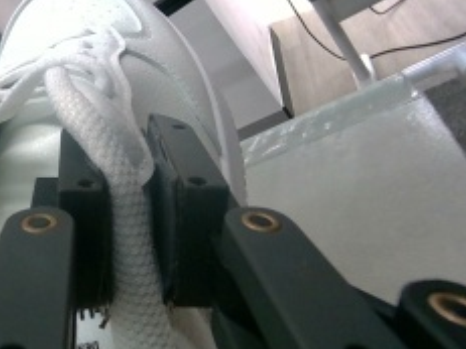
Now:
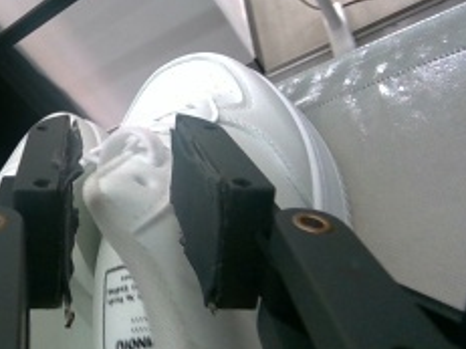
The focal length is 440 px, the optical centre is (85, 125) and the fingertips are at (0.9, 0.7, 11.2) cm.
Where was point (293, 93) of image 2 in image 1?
[266, 143]
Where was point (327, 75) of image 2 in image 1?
[291, 130]
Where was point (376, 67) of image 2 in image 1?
[324, 124]
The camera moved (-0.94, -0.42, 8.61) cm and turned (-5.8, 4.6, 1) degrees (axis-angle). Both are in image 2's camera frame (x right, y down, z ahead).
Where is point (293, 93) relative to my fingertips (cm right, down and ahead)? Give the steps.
Same point in image 1: (266, 143)
Lens distortion: small
With the camera's turn undone = (266, 143) rotated by (5.8, -4.6, -1) degrees = (226, 96)
Shift in x = 226 − 293 = -67 px
Pixels from centre = 226 − 85 = 141 px
Depth = (focal length × move right − pixels from centre × move ahead) / shift = (440 × (-0.94) − 141 × 8.61) / (-67) = (-413.6 − 1214.01) / (-67) = -1627.61 / (-67) = 24.3 cm
Right of the camera = (x − centre x) × depth / focal length = (293 − 85) × 24.3 / 440 = 11.5 cm
Down from the camera = (y − centre y) × depth / focal length = (93 − 125) × 24.3 / 440 = -1.8 cm
From the fingertips = (right, down, depth) − fingertips = (11.5, -1.8, 24.3) − (0.9, 0.7, 11.2) = (10.6, -2.5, 13.1) cm
Between the fingers? no
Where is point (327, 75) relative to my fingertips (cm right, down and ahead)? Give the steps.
Same point in image 1: (291, 130)
Lens distortion: small
With the camera's turn undone = (291, 130) rotated by (5.8, -4.6, -1) degrees = (250, 83)
Shift in x = 250 − 327 = -77 px
Pixels from centre = 250 − 85 = 165 px
Depth = (focal length × move right − pixels from centre × move ahead) / shift = (440 × (-0.94) − 165 × 8.61) / (-77) = (-413.6 − 1420.65) / (-77) = -1834.25 / (-77) = 23.8 cm
Right of the camera = (x − centre x) × depth / focal length = (327 − 85) × 23.8 / 440 = 13.1 cm
Down from the camera = (y − centre y) × depth / focal length = (75 − 125) × 23.8 / 440 = -2.7 cm
From the fingertips = (right, down, depth) − fingertips = (13.1, -2.7, 23.8) − (0.9, 0.7, 11.2) = (12.2, -3.4, 12.6) cm
Between the fingers? no
